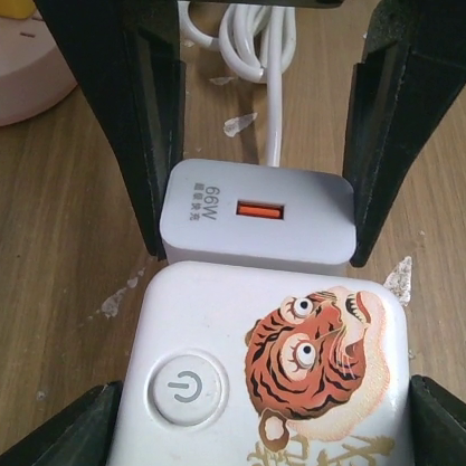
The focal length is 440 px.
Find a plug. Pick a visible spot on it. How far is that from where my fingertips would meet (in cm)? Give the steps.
Where the fingertips would meet: at (262, 410), depth: about 9.5 cm
Plug: at (260, 215), depth: about 11.4 cm
Forward = object depth - fingertip depth = 11.4 - 9.5 = 1.9 cm
Right of the fingertips: about 0.0 cm
Down from the fingertips: about -4.4 cm
Straight-line distance = sqrt(forward^2 + right^2 + down^2) = sqrt(1.9^2 + 0.0^2 + (-4.4)^2) = 4.8 cm
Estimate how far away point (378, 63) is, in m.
0.115
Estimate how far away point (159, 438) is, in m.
0.077
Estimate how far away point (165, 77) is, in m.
0.119
